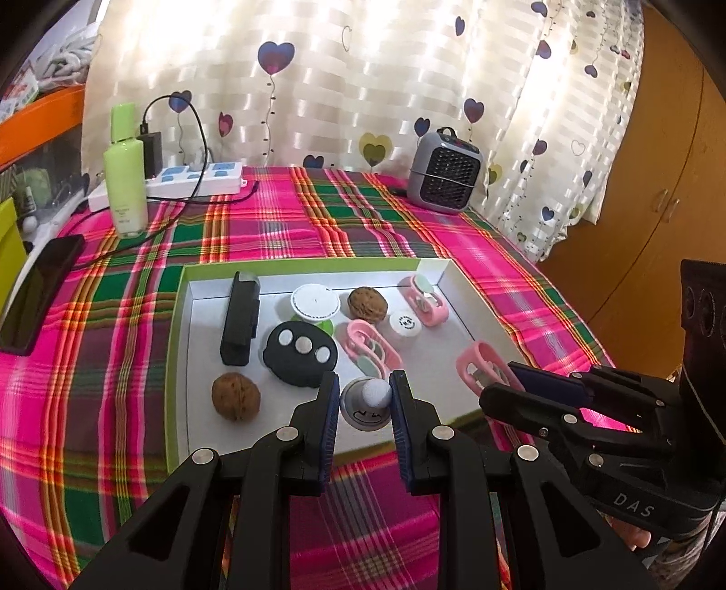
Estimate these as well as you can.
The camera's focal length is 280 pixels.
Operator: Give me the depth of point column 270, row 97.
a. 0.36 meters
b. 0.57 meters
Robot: a.
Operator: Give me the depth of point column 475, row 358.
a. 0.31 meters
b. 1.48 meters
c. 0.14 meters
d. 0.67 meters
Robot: c.
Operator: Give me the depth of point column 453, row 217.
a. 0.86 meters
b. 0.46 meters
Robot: b.
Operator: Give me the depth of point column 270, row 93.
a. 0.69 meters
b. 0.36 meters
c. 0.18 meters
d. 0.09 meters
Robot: b.
